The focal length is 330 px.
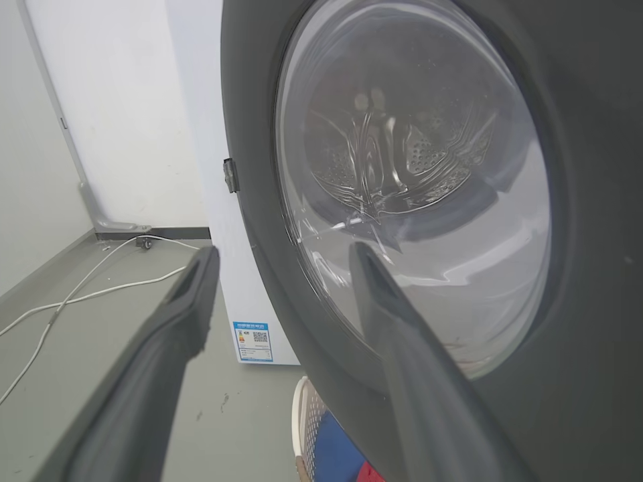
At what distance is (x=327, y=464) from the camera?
494 millimetres

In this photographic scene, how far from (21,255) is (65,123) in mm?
459

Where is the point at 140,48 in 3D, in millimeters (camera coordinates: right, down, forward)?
(-526, -562, 892)

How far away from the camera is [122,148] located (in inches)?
41.63

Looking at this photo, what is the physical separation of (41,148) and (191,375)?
869 millimetres

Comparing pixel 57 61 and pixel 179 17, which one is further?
pixel 57 61

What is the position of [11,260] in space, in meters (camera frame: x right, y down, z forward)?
(-0.886, 0.056, 0.852)

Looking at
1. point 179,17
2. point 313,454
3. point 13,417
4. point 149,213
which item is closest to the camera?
point 179,17

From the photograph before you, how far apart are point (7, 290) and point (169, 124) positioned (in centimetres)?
67.3

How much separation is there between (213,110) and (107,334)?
701mm

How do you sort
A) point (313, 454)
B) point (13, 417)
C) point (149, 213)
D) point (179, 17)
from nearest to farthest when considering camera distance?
1. point (179, 17)
2. point (313, 454)
3. point (13, 417)
4. point (149, 213)

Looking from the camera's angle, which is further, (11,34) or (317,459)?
(11,34)

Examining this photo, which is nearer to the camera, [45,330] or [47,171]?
[45,330]

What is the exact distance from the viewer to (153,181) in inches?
43.83

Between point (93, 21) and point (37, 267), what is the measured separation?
75.8cm

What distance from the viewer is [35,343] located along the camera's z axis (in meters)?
0.785

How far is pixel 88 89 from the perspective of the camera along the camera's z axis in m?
0.959

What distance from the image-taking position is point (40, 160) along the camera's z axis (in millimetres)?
937

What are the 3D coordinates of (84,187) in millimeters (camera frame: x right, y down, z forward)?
(-857, -194, 1108)

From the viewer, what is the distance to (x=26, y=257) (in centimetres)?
90.1

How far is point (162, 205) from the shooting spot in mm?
1160

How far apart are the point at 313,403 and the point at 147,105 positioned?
98.1 cm

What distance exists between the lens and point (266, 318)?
24.16 inches
